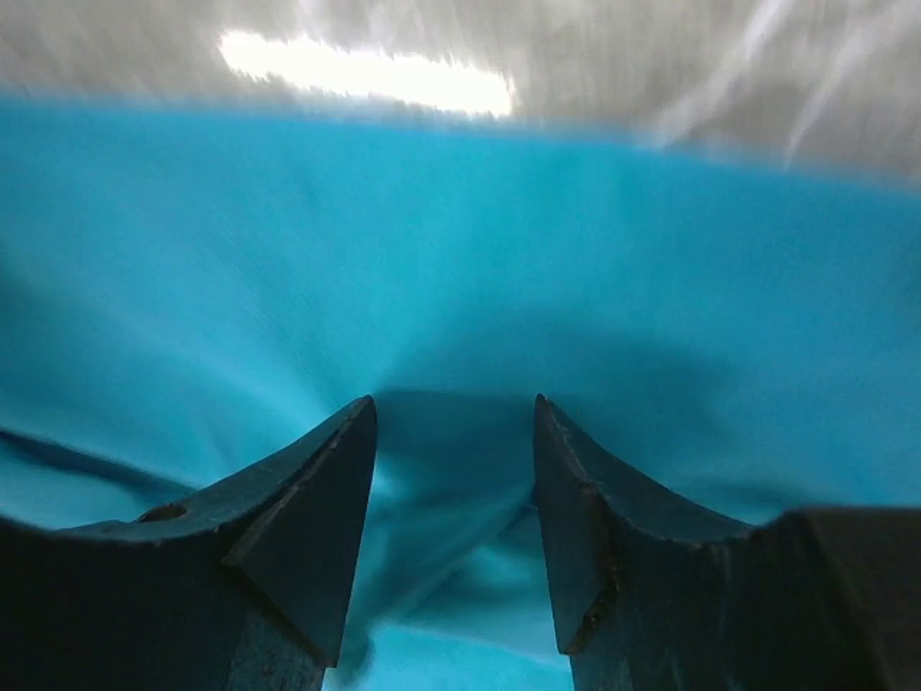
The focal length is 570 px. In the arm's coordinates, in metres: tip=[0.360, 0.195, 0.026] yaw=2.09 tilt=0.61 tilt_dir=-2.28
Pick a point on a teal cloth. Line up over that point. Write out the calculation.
Teal cloth: pixel (219, 277)
Going straight down, the gripper lands at: (462, 397)
Gap right in the picture: about -0.072 m
Gap up in the picture: about 0.032 m
Picture right, in the arm's axes = (cos(yaw), sin(yaw)) = (cos(2.09), sin(2.09)) = (-0.496, 0.868)
Picture up, in the arm's axes = (-sin(yaw), cos(yaw)) = (-0.868, -0.496)
Move = gap right * picture right + gap up * picture up = -0.072 * (-0.496, 0.868) + 0.032 * (-0.868, -0.496) = (0.008, -0.078) m
New position = tip + move = (0.360, 0.195) + (0.008, -0.078) = (0.368, 0.117) m
Distance to move = sqrt(0.008^2 + (-0.078)^2) = 0.078 m
Lined up to begin with (within 0.02 m)? 0.078 >= 0.02, so no
